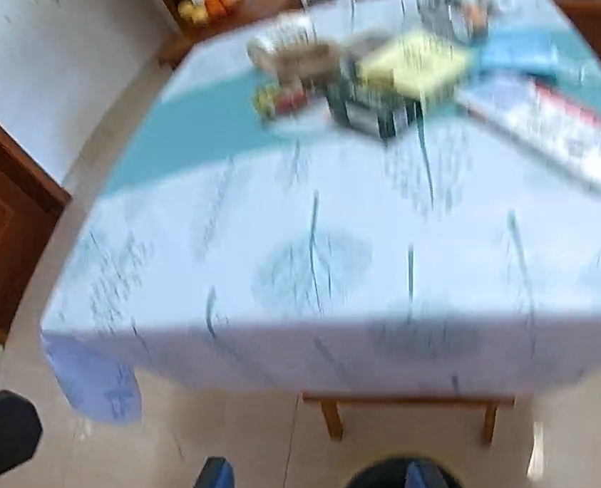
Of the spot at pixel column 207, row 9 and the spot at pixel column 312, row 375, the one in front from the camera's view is the spot at pixel column 312, row 375.
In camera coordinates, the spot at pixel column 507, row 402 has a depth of 684 millimetres.
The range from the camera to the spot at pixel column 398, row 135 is 413 millimetres.
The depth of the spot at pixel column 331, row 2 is 1563 millimetres.
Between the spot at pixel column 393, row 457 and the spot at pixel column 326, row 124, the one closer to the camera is the spot at pixel column 326, row 124.
